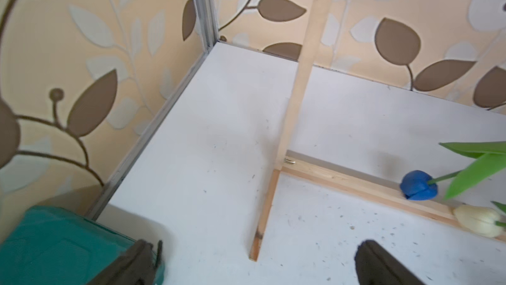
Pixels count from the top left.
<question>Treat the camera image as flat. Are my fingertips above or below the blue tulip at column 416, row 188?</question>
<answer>below</answer>
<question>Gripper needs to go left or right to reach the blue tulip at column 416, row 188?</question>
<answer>right</answer>
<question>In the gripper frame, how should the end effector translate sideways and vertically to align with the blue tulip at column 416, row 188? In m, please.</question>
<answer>0.215 m right, 0.106 m down</answer>
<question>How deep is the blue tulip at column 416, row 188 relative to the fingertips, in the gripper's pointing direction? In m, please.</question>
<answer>0.159 m</answer>
